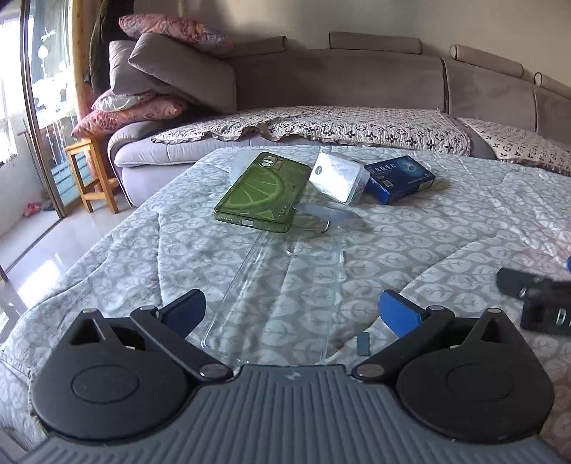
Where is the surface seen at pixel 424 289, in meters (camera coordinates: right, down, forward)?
(0.076, 0.035, 0.142)

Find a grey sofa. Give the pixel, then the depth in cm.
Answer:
(339, 89), 107.9 cm

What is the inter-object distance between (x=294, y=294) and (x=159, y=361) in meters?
0.097

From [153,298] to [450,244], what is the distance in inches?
8.20

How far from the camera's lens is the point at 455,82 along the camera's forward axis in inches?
36.51

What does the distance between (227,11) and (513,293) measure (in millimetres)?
1567

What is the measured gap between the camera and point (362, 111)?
3.024 feet

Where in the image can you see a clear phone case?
[282,296]

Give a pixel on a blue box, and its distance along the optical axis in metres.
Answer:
(401, 178), 0.234 metres

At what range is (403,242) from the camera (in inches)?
7.12

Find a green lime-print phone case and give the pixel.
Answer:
[264, 192]

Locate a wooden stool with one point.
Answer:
[91, 175]

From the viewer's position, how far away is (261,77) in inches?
43.96

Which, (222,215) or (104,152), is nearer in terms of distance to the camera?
(222,215)

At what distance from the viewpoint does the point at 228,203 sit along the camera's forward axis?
200 millimetres

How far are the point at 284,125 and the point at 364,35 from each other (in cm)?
72.6

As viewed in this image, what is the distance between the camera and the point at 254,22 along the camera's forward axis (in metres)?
1.040

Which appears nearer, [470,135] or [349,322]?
[349,322]

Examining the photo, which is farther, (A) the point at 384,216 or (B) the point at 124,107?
(B) the point at 124,107

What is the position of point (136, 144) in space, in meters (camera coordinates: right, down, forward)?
(-0.568, -0.308, 0.795)

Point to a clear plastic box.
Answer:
(339, 176)

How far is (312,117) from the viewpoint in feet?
2.655

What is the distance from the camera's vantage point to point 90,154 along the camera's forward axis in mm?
886
